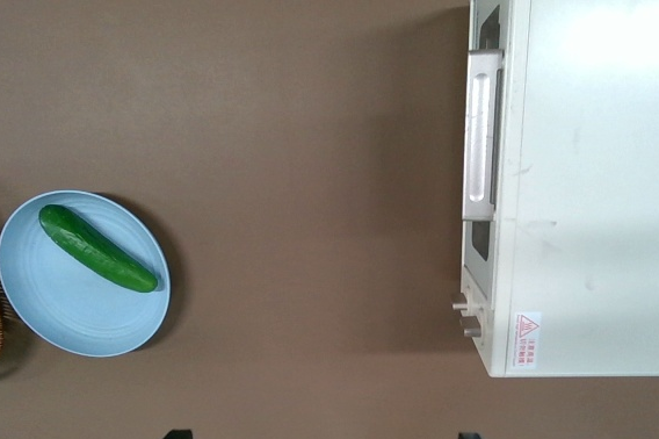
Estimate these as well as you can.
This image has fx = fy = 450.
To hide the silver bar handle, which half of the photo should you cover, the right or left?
right
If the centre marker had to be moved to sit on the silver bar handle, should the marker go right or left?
right
